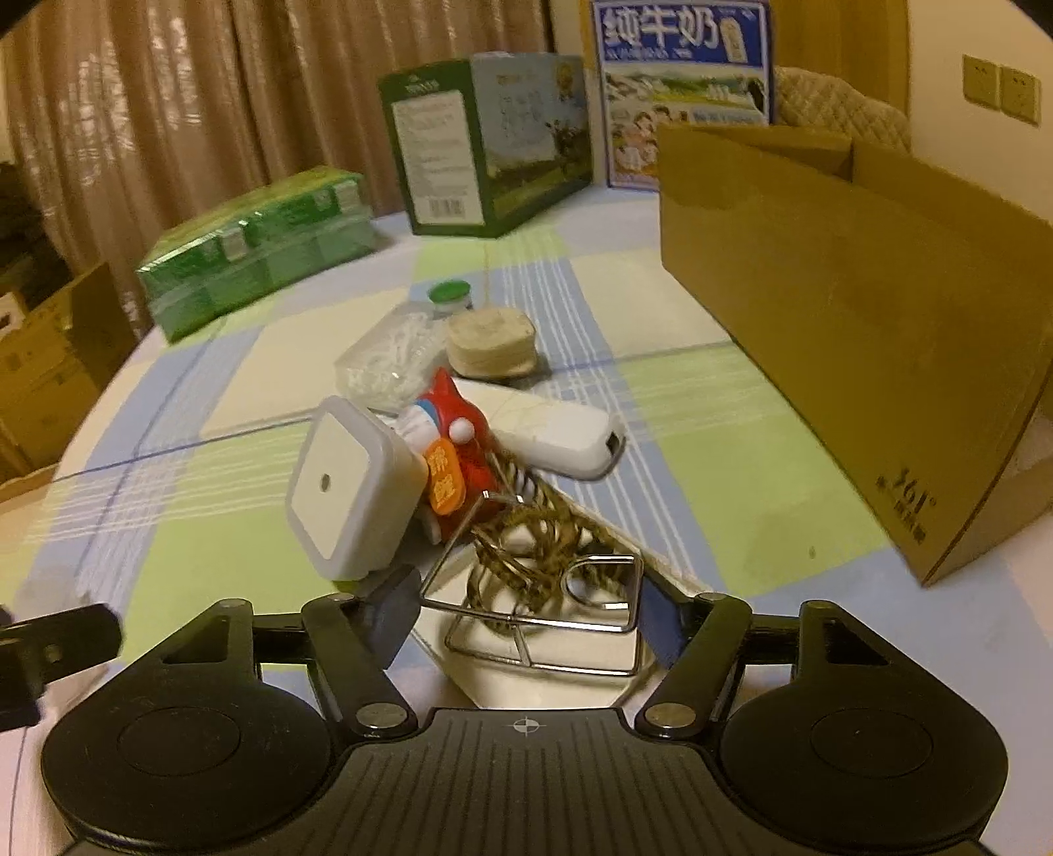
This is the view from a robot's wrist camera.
Which would be the incorrect pick if the instruction was 'take the one on the left in this view', the white remote-like bar or the white square night light?
[A] the white remote-like bar
[B] the white square night light
A
Seen through the back of a slide of this image, which side holds the white square night light, right or left?
[A] right
[B] left
A
Should the photographer's focus distance for the round cork-lidded jar be set farther or nearer compared with that for the white square night light?
[A] nearer
[B] farther
B
